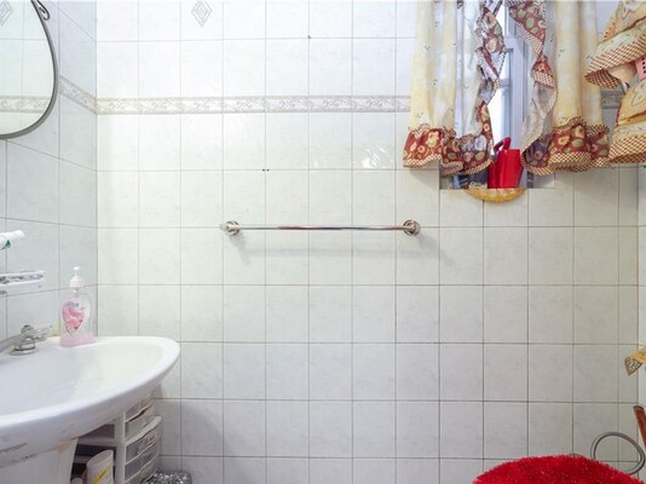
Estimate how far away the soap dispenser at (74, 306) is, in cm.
89.8
